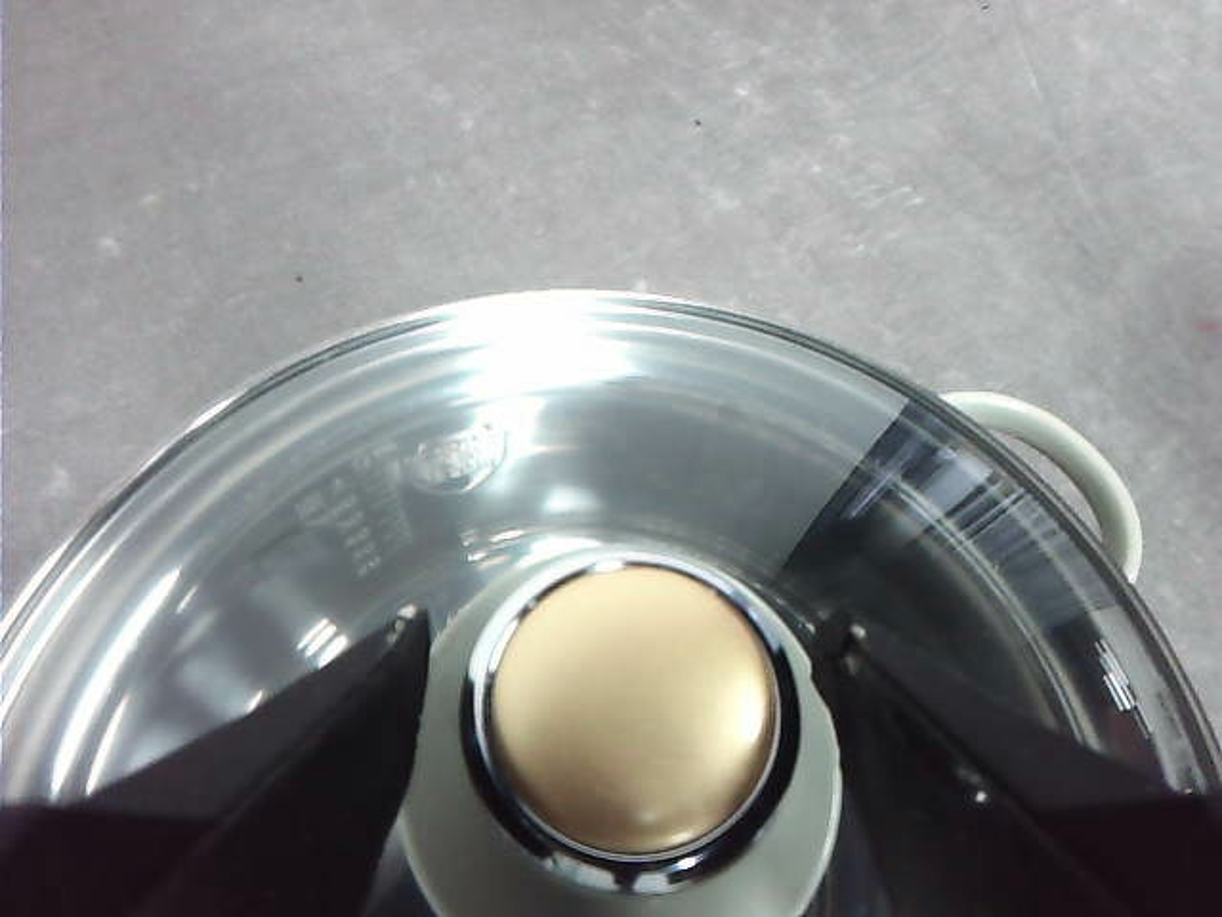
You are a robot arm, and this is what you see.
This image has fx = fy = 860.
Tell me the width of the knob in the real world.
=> 37 mm
